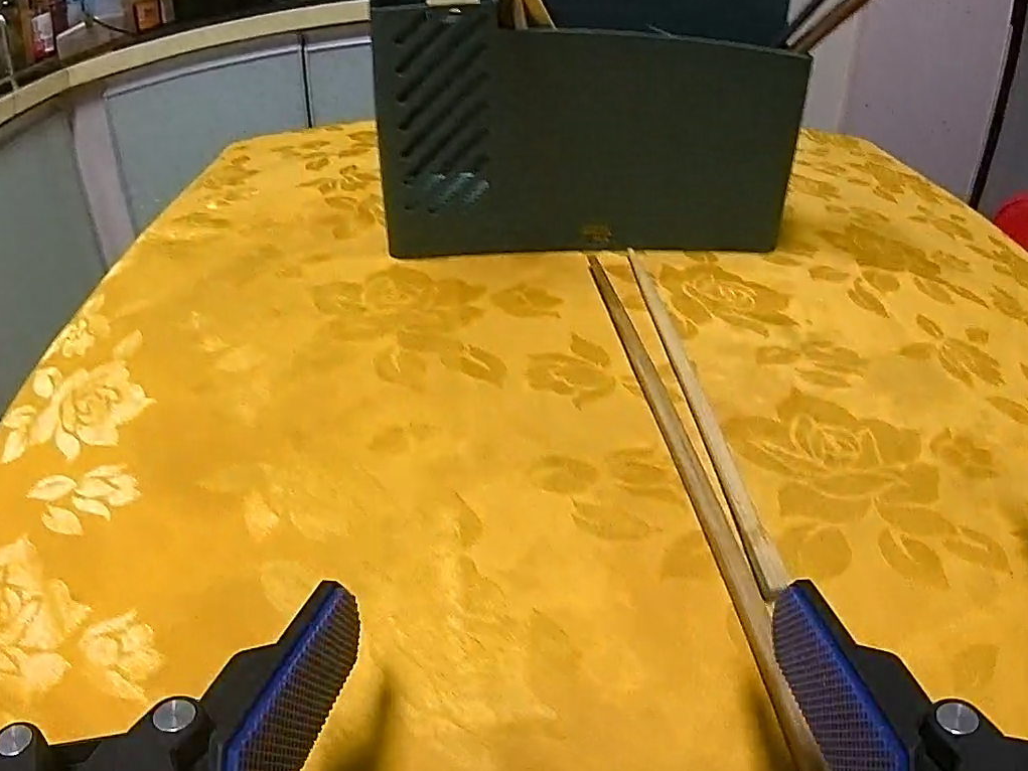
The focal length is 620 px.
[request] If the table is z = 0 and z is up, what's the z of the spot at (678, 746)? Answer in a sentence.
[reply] Its height is 0.0 centimetres.
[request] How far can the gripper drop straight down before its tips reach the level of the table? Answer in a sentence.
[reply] The tips are 2.7 centimetres up.
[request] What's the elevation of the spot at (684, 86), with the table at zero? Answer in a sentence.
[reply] It's 8.9 centimetres up.
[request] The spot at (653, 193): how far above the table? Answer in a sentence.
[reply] Its height is 3.2 centimetres.
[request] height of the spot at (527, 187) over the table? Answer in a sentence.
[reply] Its height is 3.6 centimetres.
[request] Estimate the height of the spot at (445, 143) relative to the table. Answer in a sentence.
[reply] Its height is 5.9 centimetres.
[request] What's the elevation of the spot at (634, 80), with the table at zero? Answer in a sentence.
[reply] Its height is 9.1 centimetres.
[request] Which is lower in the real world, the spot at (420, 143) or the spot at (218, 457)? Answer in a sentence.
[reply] It's the spot at (218, 457).
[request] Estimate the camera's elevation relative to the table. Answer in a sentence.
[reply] The camera is at 14.1 centimetres.
